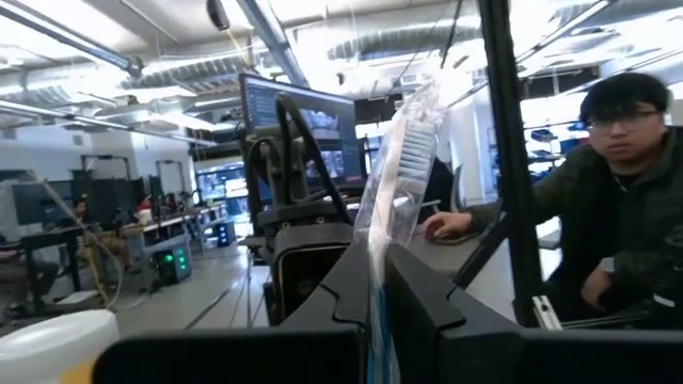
larger camera distance the spot at pixel (116, 232) or the spot at pixel (565, 85) ... spot at pixel (565, 85)
which nearer the spot at pixel (120, 305) vs the spot at pixel (157, 206) ... spot at pixel (120, 305)
depth at the spot at pixel (223, 68) (meters) ... 4.11
the spot at pixel (177, 268) z distance from camera (meters) ... 4.33
